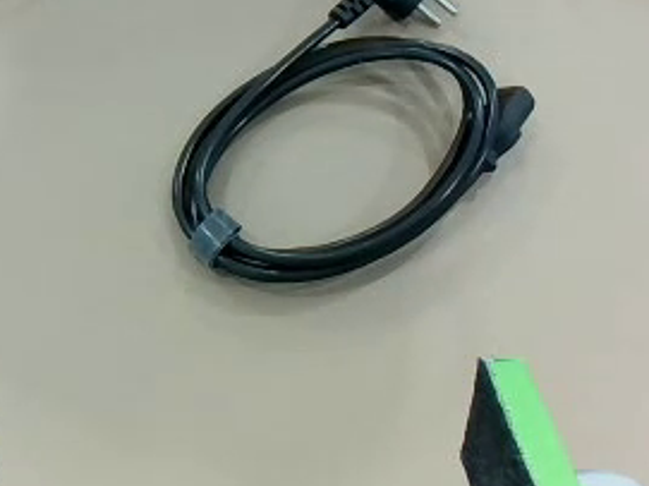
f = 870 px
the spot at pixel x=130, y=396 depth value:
346 millimetres
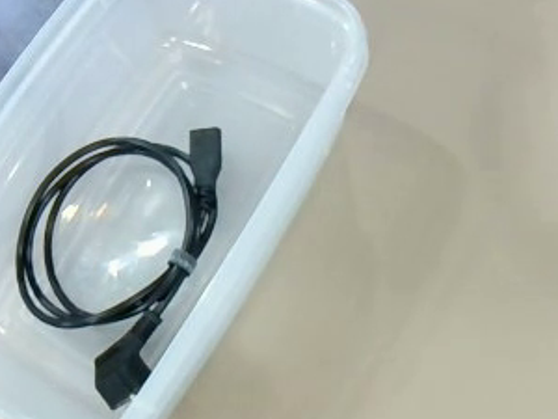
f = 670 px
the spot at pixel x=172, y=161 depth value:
476 millimetres
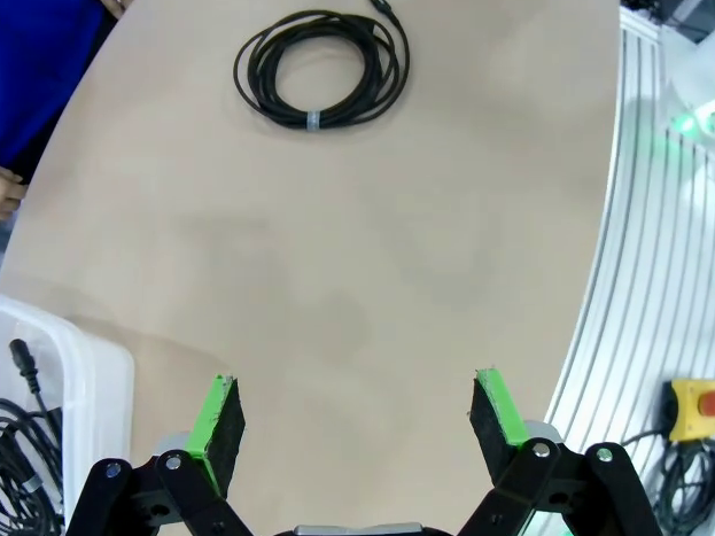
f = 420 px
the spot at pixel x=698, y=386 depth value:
390 millimetres
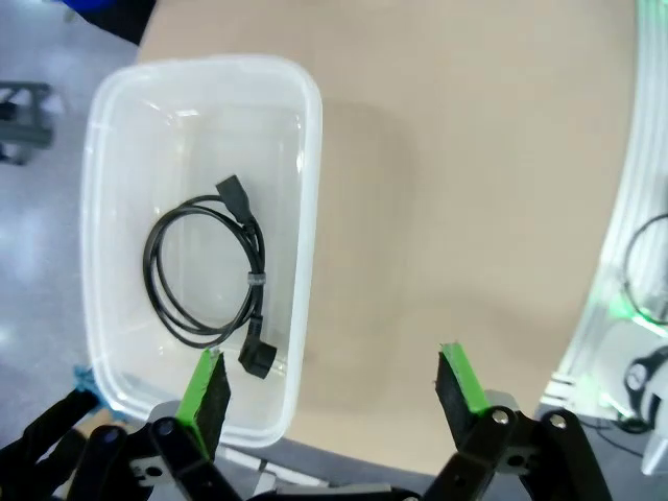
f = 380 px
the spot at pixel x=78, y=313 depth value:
1482 millimetres
